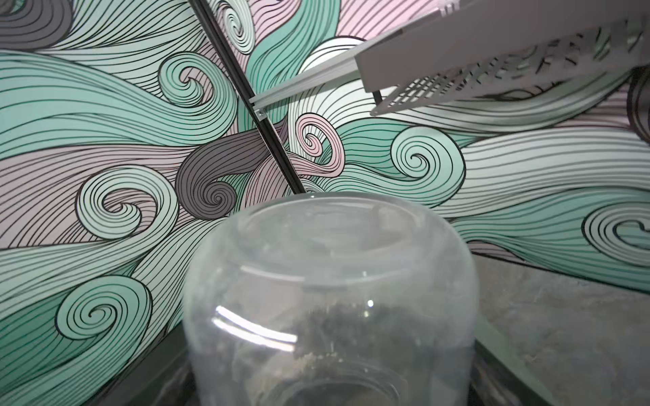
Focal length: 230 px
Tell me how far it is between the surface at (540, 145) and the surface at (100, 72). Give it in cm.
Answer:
76.7 centimeters.
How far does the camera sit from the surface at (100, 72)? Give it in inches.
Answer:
17.5 inches.
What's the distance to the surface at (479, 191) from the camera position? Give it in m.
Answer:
0.399 meters.
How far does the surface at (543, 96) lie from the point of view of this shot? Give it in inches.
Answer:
11.1 inches.
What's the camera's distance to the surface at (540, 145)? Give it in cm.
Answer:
31.1 centimeters.
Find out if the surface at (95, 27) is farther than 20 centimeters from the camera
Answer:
Yes.
